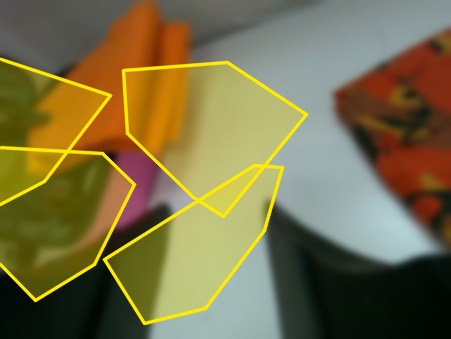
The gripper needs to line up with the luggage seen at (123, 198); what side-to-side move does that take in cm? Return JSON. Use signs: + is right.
{"right_cm": -15.7}

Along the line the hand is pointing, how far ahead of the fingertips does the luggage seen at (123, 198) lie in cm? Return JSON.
{"result_cm": 16.9}

